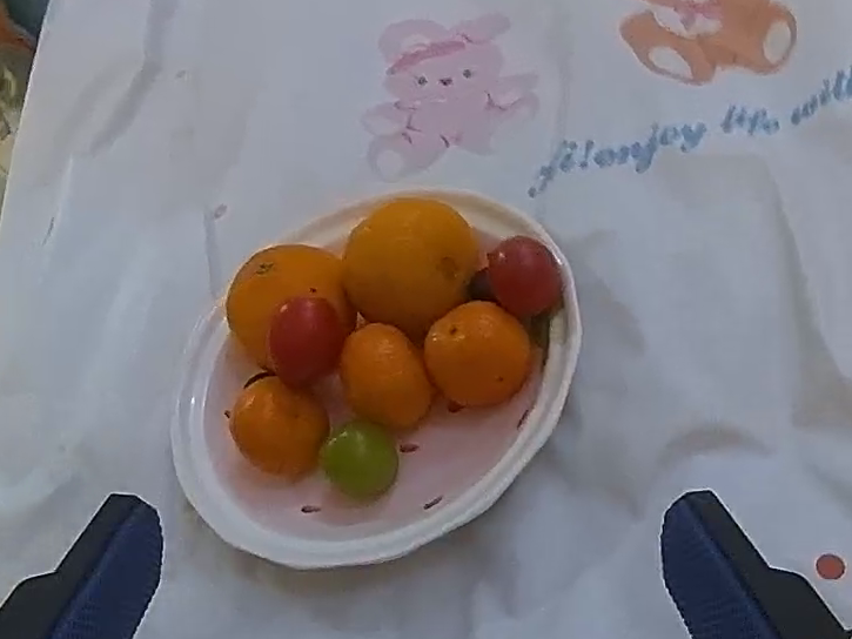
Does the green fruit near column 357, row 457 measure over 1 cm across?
yes

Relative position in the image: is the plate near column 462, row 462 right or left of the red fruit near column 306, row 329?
right

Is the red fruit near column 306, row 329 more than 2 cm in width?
yes

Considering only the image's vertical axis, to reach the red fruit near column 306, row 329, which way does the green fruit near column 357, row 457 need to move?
up

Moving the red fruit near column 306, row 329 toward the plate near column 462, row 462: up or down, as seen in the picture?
down

